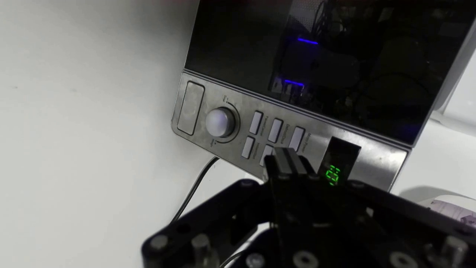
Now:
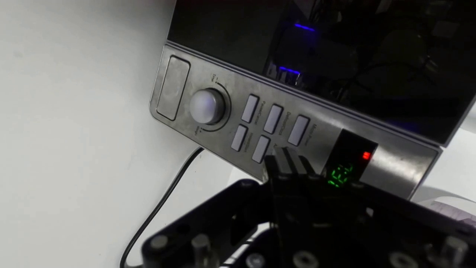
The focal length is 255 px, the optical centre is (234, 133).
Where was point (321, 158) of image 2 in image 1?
[315, 161]
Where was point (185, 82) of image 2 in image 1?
[200, 102]
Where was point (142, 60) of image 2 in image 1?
[164, 85]
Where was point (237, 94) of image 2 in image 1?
[244, 111]
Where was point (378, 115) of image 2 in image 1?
[359, 124]
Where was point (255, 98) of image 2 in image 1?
[259, 114]
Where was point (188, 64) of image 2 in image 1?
[203, 88]
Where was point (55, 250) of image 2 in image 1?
[95, 250]
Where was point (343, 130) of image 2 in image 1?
[332, 137]
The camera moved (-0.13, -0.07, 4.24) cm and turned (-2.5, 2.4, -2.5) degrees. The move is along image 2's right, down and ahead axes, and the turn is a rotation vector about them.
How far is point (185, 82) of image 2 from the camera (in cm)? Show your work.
In image 1: (200, 102)
Lens distortion: small
Corrected for the turn = (200, 102) rotated by (2.5, -2.4, 2.5) degrees = (190, 89)
Disparity in y = 89 - 82 = 7 px, too small to triangulate
Depth: about 23.9 cm
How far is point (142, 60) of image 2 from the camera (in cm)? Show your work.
In image 1: (164, 85)
Lens distortion: small
Corrected for the turn = (164, 85) rotated by (2.5, -2.4, 2.5) degrees = (154, 69)
Disparity in x = 154 - 142 = 12 px
Pixels from centre = 154 - 234 = -80 px
Depth = (focal length * move right - pixels from centre * move ahead) / disparity = (255 * (-0.13) - (-80) * 4.24) / 12 = (-33.15 - (-339.2)) / 12 = 306.05 / 12 = 25.5 cm
